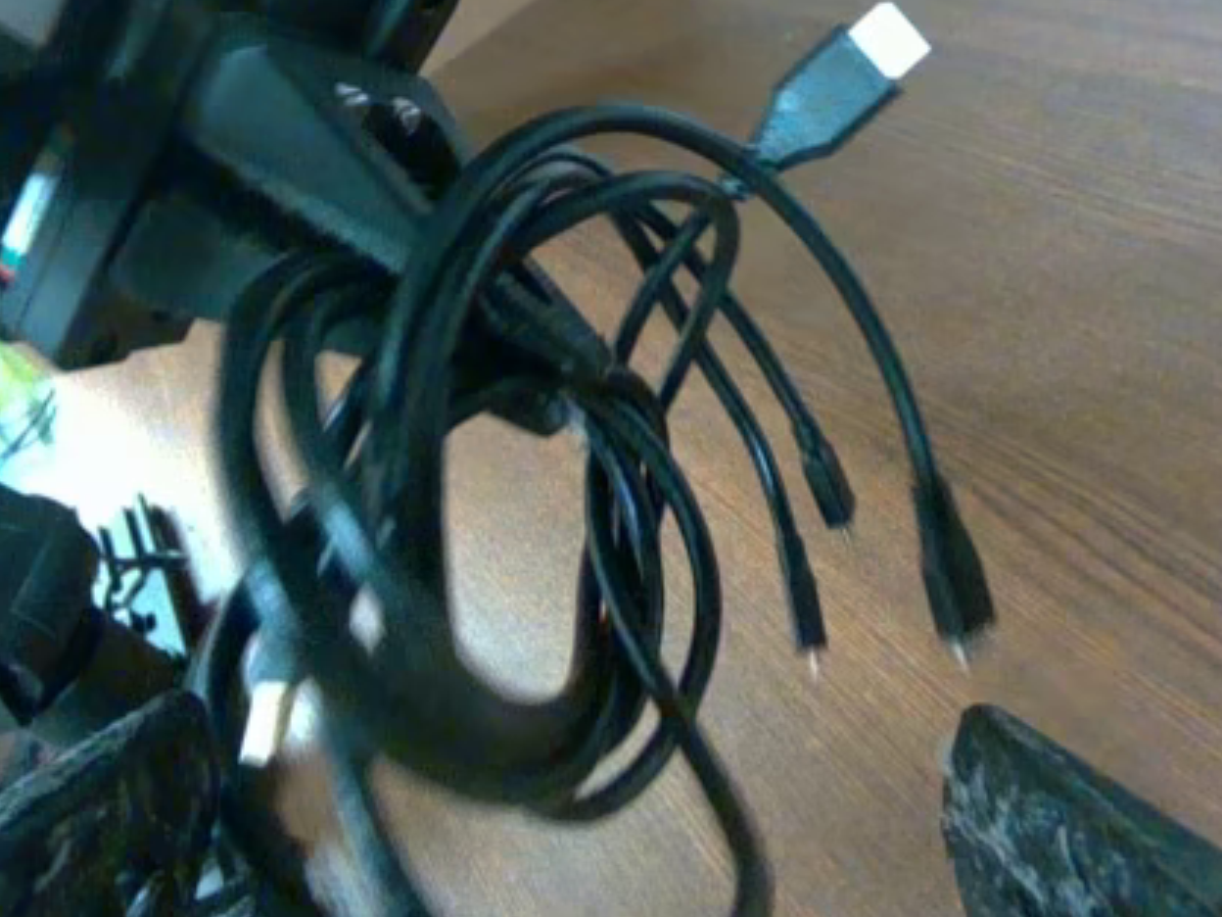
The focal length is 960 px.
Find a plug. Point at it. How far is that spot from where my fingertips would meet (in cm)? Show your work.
Where the fingertips would meet: at (585, 749), depth ~ 9.5 cm
Plug: at (835, 92), depth ~ 18.3 cm
Ahead = object depth - fingertip depth = 18.3 - 9.5 = 8.8 cm
Right of the fingertips ~ 4.8 cm
Down from the fingertips ~ -9.4 cm
Total distance = sqrt(ahead**2 + right**2 + down**2) = sqrt(8.8**2 + 4.8**2 + (-9.4)**2) = 13.7 cm
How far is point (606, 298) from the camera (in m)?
0.593
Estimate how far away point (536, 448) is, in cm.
53.0
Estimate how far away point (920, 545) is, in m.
0.385
